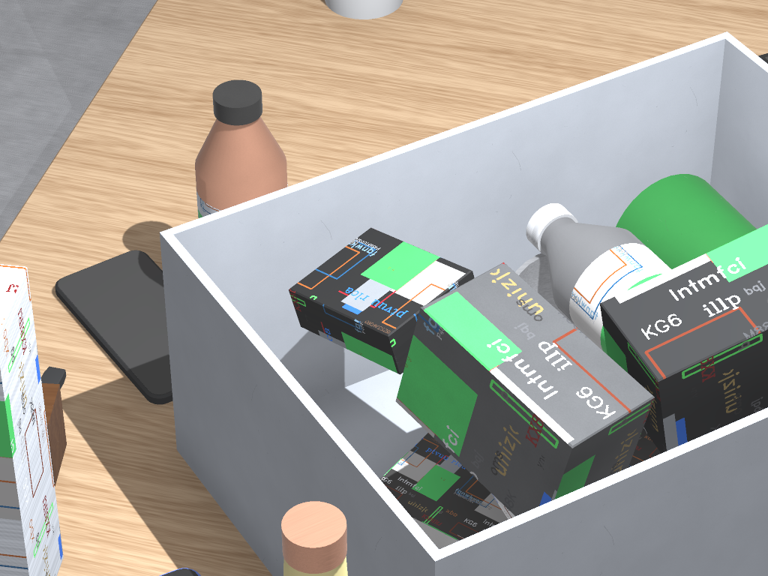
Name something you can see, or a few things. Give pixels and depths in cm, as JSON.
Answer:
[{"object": "phone", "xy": [125, 317], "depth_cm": 156.8}]

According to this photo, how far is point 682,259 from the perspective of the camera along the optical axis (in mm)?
1495

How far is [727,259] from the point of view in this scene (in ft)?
4.255

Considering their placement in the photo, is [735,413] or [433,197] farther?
[433,197]

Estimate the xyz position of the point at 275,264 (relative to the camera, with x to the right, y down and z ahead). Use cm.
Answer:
(-6.4, -1.4, 143.0)

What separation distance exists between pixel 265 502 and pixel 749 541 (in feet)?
0.891

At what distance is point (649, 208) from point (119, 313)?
34.8 centimetres

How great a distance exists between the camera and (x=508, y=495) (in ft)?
4.209

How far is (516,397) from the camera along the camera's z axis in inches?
48.91

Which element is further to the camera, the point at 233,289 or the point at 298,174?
the point at 298,174

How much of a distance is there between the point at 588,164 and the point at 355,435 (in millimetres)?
226

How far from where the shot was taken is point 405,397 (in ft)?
4.327

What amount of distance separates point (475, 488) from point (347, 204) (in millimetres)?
184

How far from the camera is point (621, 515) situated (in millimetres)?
1236

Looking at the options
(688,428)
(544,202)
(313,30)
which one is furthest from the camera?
(313,30)

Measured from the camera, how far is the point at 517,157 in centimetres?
148.7

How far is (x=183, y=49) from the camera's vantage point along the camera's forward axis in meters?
1.821

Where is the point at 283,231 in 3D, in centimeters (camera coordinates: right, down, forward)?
(-5.9, -3.3, 141.8)
